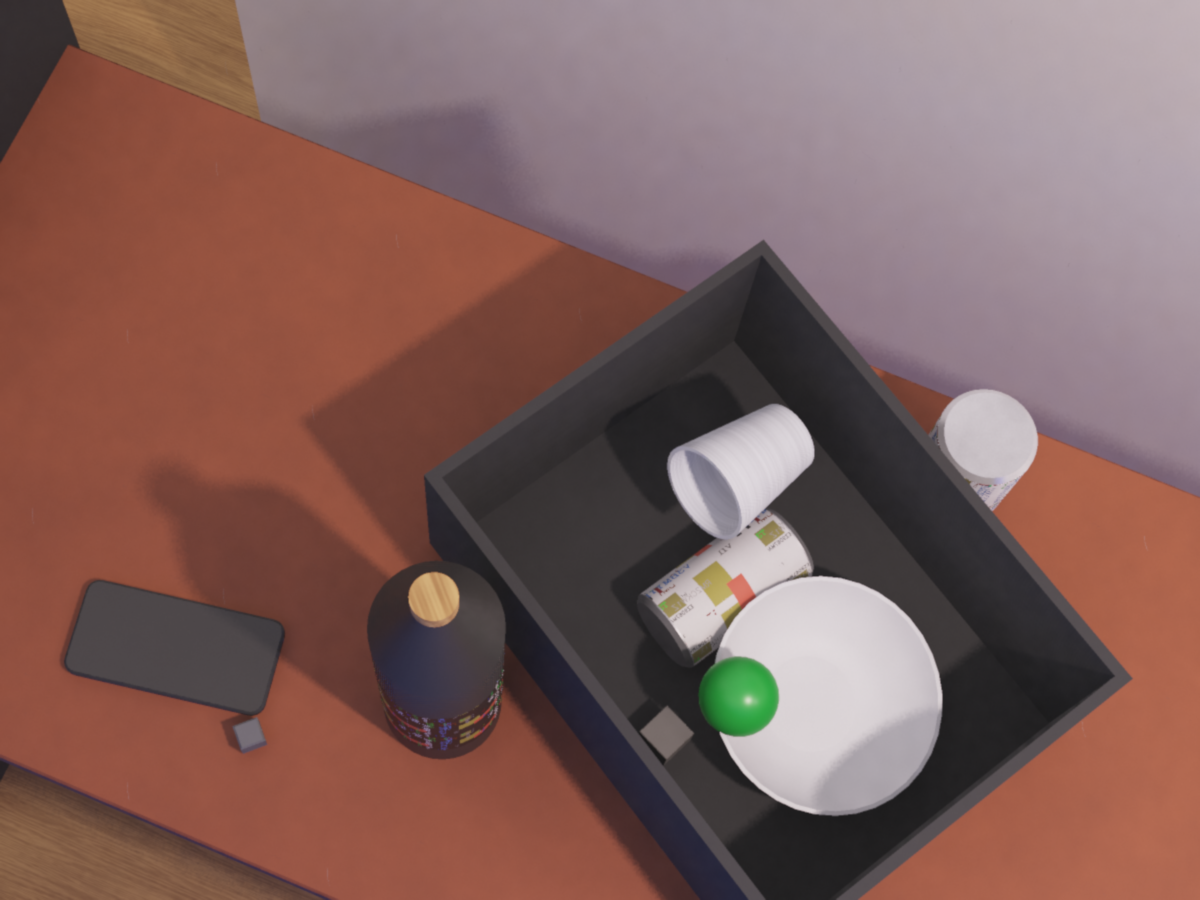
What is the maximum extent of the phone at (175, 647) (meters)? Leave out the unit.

0.15

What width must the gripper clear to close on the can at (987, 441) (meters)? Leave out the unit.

0.07

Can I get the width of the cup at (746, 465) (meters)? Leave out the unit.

0.07

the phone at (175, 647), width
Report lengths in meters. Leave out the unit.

0.07

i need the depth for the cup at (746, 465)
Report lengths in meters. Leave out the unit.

1.43

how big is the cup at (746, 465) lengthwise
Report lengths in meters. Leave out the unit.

0.11

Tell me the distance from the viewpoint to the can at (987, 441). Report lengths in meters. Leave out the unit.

1.48

